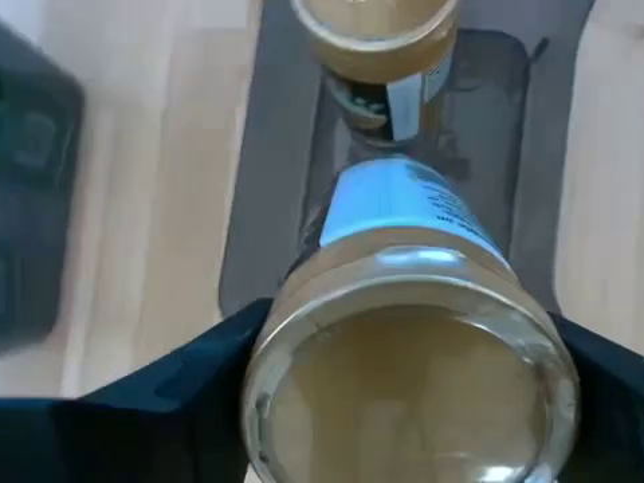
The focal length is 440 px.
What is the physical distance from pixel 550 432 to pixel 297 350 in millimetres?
44

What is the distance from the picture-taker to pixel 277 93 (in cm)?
26.4

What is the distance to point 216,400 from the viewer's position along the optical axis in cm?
6.6

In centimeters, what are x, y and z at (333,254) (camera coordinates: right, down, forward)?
(0.2, 0.2, 7.9)

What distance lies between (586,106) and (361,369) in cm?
23.0

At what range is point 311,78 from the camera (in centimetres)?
26.0

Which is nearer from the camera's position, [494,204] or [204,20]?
[494,204]

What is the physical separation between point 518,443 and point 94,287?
272 mm

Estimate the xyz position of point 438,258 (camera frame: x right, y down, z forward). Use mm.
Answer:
(19, 3, 70)

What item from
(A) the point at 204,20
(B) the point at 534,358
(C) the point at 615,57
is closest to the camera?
(B) the point at 534,358

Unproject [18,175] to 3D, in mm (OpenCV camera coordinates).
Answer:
(-161, -35, 243)

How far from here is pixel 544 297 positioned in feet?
0.73

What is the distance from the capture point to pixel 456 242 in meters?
0.08

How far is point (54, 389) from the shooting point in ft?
0.92

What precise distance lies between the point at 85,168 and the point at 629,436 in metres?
0.31

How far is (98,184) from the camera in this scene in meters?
0.28

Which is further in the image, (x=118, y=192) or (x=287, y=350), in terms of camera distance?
(x=118, y=192)

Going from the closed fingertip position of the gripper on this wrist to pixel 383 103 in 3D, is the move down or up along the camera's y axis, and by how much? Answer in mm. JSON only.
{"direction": "up", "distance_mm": 77}

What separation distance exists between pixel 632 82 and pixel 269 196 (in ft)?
0.69

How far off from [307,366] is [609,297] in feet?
0.70

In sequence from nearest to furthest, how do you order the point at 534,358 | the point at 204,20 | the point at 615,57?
the point at 534,358
the point at 615,57
the point at 204,20

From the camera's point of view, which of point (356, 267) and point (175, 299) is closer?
point (356, 267)

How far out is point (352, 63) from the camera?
153mm

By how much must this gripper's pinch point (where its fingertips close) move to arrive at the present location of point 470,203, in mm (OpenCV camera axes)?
(63, -42, 127)

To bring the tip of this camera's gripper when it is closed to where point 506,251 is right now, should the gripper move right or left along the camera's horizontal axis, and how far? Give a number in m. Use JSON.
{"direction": "right", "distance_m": 0.082}

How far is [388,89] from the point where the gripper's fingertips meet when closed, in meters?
0.10

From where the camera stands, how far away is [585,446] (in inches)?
2.82
